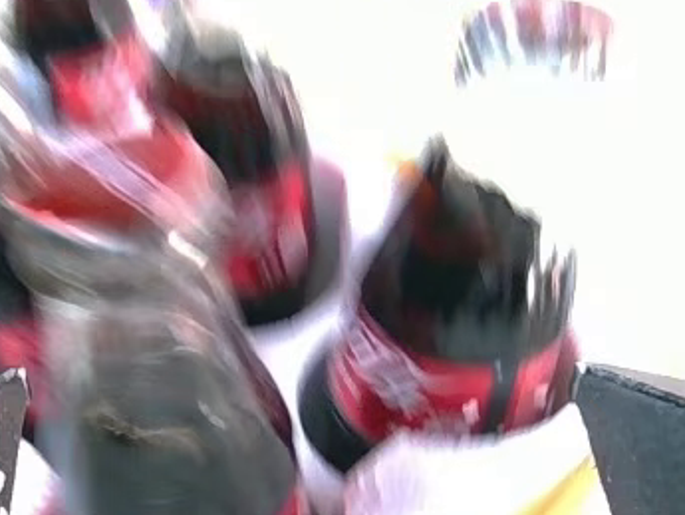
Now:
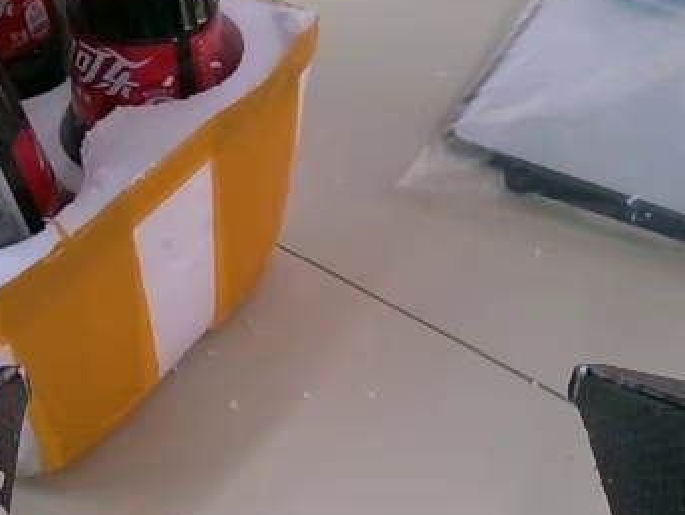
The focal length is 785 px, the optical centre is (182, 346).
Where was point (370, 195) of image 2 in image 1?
hidden
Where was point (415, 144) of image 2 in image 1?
out of view
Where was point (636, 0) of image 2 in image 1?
out of view
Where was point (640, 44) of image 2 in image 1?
out of view
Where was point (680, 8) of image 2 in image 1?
out of view
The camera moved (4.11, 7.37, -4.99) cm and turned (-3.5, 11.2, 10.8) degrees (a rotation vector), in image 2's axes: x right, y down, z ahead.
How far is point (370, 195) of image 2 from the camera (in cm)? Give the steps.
In image 1: hidden, so can't triangulate
Estimated depth ≈ 36.2 cm
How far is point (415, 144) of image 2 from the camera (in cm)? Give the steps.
In image 1: out of view, so can't triangulate
Estimated depth ≈ 38.4 cm
